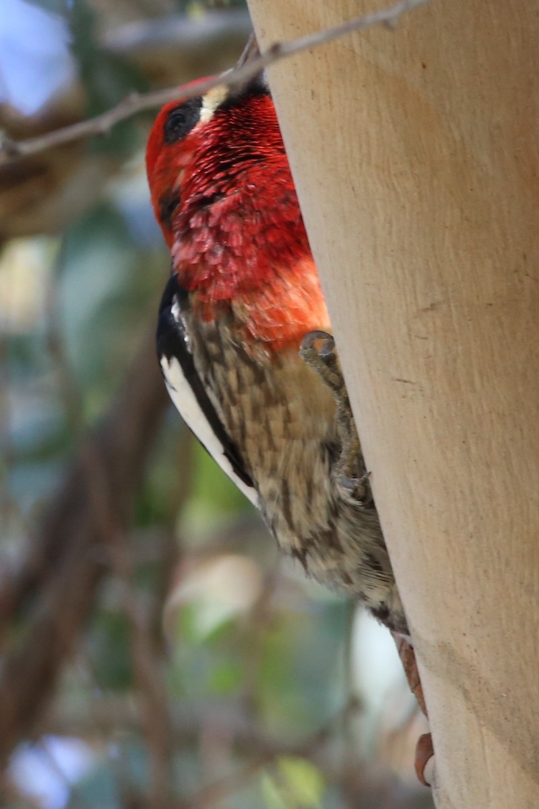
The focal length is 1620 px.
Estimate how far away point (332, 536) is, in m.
0.42
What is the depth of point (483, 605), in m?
0.33
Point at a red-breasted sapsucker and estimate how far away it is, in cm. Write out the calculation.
Location: (259, 340)
Edge pixels: (186, 101), (385, 623)
Span in pixels = sqrt((385 - 186)^2 + (623 - 101)^2) = 559 px
Real span: about 14.5 cm
Distance = focal length * real span / span in pixels = 1620 * 14.5 / 559 = 42.0 cm
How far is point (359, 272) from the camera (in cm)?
31.7
